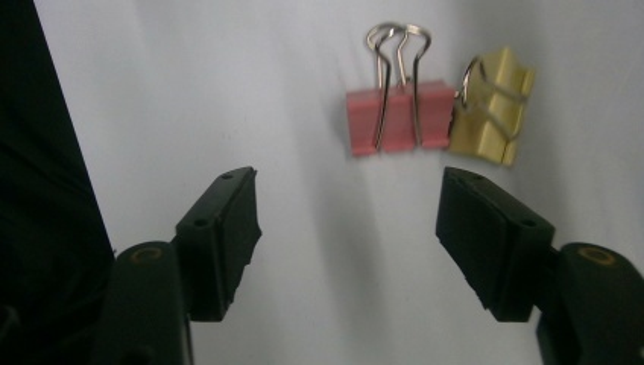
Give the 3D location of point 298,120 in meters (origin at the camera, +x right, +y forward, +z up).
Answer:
(-0.010, 0.152, 0.029)

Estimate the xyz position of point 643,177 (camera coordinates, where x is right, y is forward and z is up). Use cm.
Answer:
(14.0, 14.3, 0.3)

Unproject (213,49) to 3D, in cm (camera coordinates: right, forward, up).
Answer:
(-4.9, 15.2, 6.2)

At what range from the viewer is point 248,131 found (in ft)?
0.504

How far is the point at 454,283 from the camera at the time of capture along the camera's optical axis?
0.152 metres

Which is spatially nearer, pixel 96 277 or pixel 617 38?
pixel 617 38

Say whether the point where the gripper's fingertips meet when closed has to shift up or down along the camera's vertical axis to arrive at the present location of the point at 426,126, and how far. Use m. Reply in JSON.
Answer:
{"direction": "up", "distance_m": 0.031}

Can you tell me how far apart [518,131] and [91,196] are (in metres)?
0.280

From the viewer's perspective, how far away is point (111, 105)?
15.6 centimetres

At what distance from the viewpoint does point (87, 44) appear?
154 mm

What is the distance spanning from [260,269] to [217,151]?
0.060 m

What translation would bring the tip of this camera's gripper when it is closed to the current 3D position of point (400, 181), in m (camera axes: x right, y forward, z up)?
(0.027, 0.038, 0.009)

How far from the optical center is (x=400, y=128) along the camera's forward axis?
0.135m

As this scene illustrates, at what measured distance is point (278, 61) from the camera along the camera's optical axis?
0.150 metres

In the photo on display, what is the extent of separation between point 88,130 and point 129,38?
4.8 cm

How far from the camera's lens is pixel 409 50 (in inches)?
5.75

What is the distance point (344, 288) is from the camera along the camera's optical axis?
155 mm

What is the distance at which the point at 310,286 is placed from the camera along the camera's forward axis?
0.156m

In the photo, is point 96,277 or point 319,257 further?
point 96,277

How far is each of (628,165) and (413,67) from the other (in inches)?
4.03

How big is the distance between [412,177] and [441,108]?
35mm

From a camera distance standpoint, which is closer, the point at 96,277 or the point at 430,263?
the point at 430,263

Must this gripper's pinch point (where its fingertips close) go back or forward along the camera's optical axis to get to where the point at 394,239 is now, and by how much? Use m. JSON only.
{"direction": "forward", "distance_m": 0.040}

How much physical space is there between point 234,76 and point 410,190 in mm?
96

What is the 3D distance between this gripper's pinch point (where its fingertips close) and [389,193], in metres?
0.045
